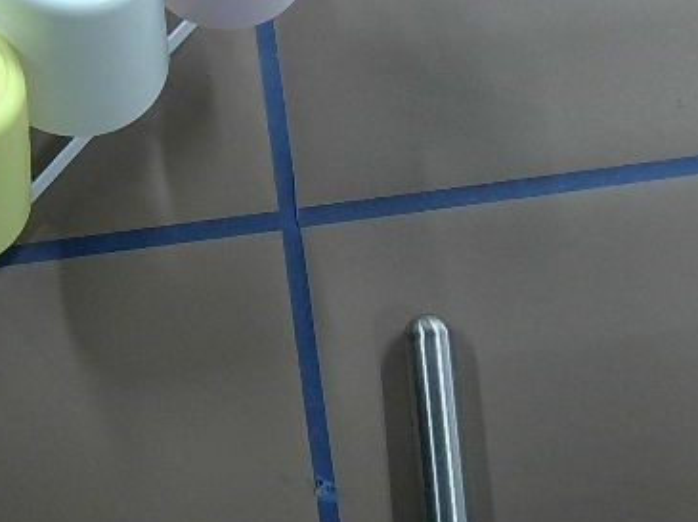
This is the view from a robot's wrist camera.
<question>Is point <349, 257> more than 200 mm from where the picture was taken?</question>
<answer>yep</answer>
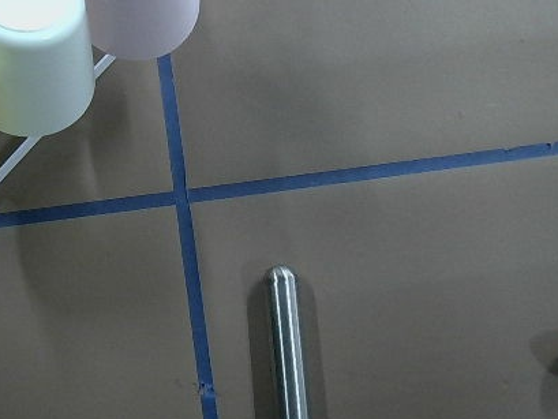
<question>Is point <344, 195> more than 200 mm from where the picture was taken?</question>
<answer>yep</answer>
